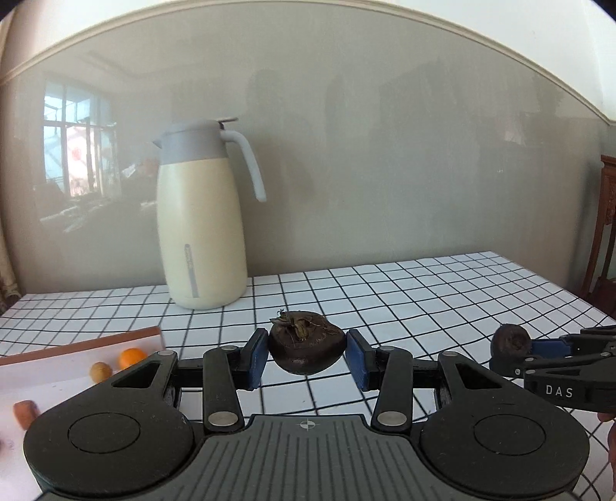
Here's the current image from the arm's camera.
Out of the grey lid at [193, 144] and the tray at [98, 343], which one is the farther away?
grey lid
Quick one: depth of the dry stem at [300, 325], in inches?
5.5
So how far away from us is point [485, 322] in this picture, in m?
0.351
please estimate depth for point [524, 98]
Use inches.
20.6
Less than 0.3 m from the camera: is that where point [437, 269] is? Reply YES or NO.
NO
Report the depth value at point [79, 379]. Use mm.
235
